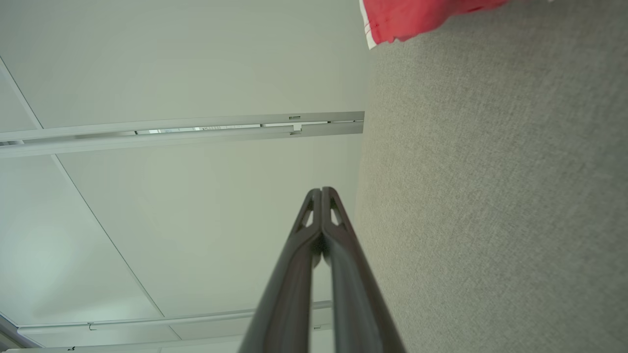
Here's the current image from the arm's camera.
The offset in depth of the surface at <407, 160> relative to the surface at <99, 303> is -83.6cm.
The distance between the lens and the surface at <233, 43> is 62.3cm.
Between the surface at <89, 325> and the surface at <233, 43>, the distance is 153.6cm.
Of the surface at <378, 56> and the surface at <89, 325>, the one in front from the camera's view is the surface at <378, 56>.
